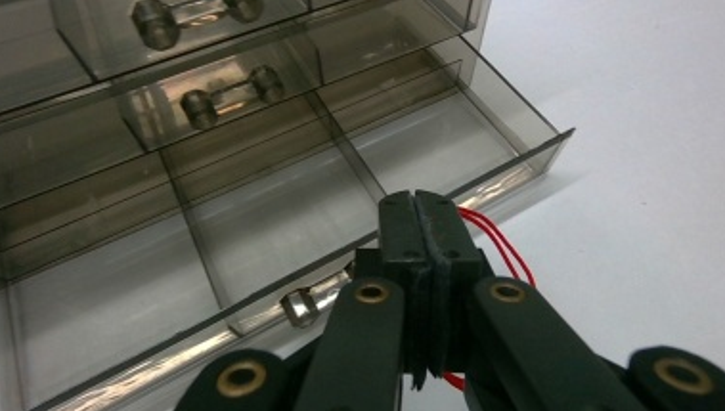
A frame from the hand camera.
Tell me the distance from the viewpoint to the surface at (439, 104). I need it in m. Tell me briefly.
Somewhere near 0.215 m.

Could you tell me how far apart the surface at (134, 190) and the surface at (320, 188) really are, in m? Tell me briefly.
Close to 0.082 m.

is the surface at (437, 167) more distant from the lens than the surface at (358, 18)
yes

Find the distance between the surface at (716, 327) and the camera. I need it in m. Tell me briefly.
It's 0.152 m away.

